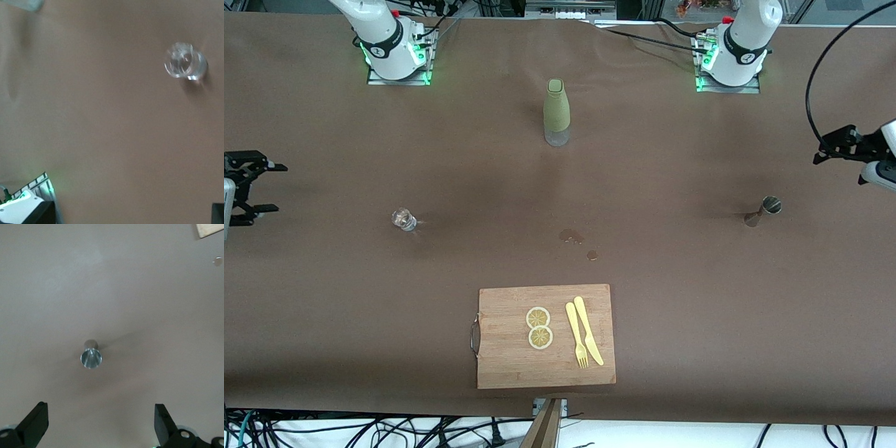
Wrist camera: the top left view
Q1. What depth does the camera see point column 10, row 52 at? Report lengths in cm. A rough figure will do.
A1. 79

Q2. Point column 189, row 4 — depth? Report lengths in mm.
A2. 429

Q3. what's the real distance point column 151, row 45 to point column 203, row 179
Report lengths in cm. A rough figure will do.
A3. 25

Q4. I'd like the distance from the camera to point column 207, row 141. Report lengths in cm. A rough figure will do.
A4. 41

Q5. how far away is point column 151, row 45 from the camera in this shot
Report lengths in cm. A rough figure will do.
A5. 48

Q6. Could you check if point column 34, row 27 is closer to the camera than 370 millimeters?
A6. no

